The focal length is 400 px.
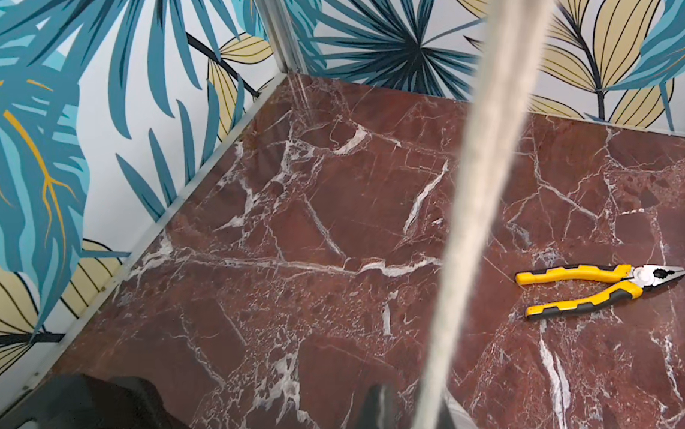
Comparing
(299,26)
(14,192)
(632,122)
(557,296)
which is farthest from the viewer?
(299,26)

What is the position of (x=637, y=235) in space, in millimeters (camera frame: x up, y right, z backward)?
(-24, 355, -441)

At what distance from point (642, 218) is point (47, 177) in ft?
2.296

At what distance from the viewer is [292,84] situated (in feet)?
2.436

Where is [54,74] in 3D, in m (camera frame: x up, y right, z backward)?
(0.148, -0.311, -0.482)

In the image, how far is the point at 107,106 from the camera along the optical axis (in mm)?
540

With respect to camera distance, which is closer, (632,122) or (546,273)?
(546,273)

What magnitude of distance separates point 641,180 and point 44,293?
0.746m

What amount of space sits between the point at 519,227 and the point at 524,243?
0.076 feet

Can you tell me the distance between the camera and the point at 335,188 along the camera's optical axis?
581mm

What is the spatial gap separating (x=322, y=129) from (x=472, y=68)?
10.65 inches

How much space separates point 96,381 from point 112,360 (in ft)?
0.684

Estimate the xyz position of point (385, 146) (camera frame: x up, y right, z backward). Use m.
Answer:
(0.099, 0.069, -0.607)

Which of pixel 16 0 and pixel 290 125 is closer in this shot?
pixel 16 0

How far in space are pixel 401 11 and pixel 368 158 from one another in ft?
0.774

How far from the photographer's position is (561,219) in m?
0.475

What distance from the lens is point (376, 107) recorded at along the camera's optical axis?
66.1 cm

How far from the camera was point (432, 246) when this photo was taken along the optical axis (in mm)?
495

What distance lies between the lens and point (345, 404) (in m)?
0.424

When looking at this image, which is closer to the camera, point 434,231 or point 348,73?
point 434,231

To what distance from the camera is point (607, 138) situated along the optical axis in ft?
1.724

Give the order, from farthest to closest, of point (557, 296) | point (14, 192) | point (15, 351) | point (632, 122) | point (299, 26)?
point (299, 26)
point (632, 122)
point (15, 351)
point (14, 192)
point (557, 296)

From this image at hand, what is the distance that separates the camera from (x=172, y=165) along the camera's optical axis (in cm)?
64.5
